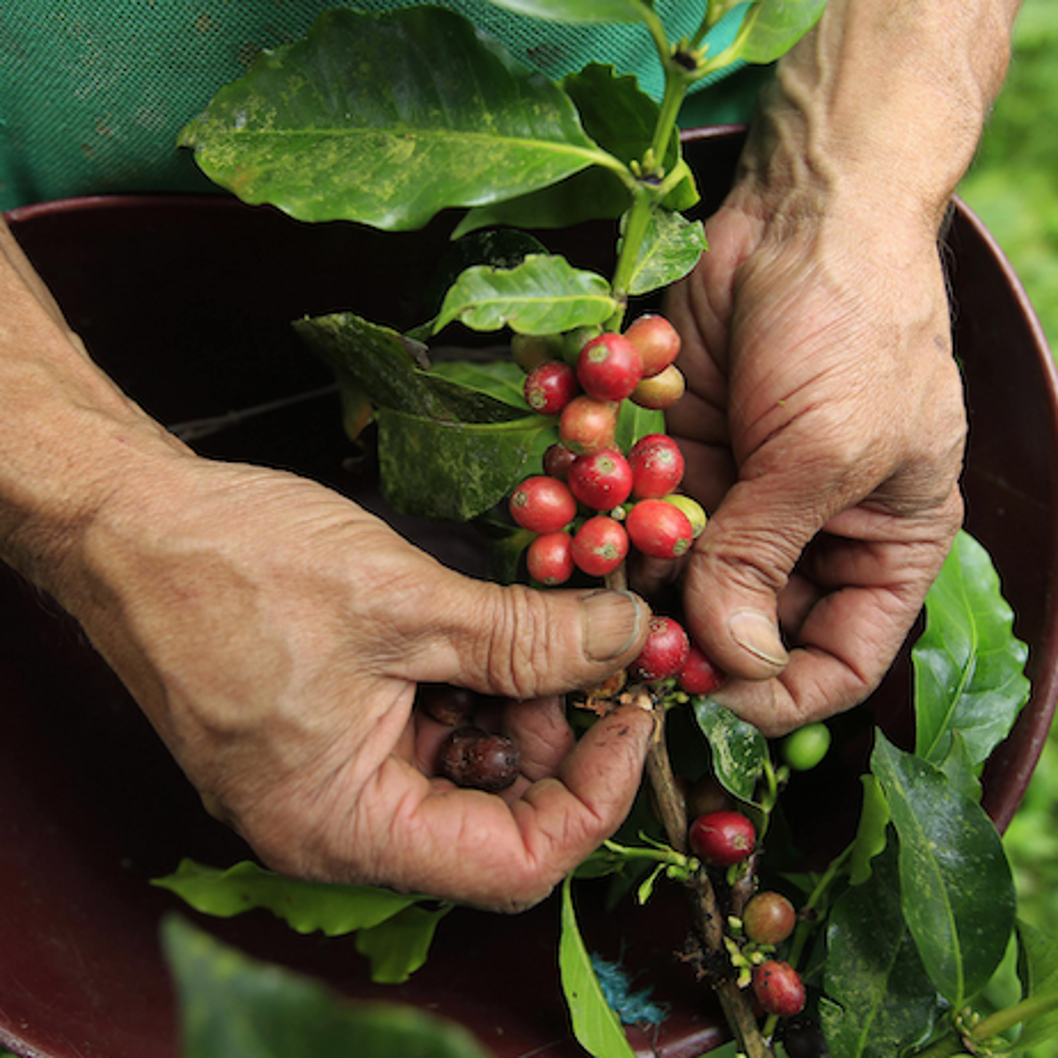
Along the camera's viewing axis, the coffee cherry located at (479,759) is 10.4 inches out.
The cluster of coffee cherries located at (612,479) and the coffee cherry located at (479,759) are 2.6 inches apart.
Looking through the camera, the green leaf located at (388,122) is about 9.9 inches away.
In this image, the depth of the cluster of coffee cherries located at (612,479) is roughly 9.8 inches.
Of the surface at (209,319) and the surface at (530,628), nearest the camera position is the surface at (530,628).
From where the picture was taken, the surface at (298,827) is about 9.4 inches away.
In this image, the depth of the surface at (956,706) is roughly 11.7 inches.
